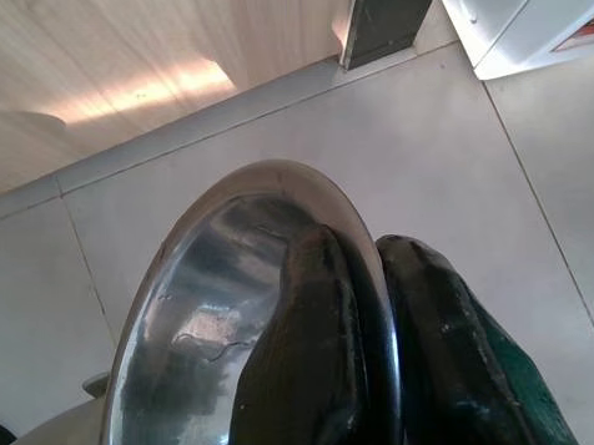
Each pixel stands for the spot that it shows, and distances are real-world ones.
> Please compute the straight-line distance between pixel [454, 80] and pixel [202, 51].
Approx. 37.0 cm.
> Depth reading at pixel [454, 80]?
Approx. 70.3 cm.
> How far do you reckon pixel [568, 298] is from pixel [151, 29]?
Approx. 62.7 cm.
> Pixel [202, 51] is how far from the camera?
Approx. 52.1 cm.
